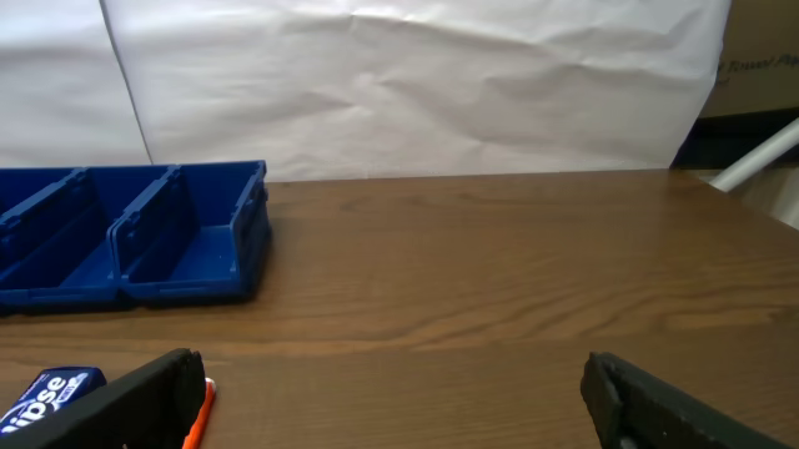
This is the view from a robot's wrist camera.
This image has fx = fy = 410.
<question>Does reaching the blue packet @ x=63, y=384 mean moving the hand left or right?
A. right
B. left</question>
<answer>B</answer>
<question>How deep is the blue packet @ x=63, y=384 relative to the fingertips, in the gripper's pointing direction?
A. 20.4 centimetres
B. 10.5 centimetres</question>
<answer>B</answer>
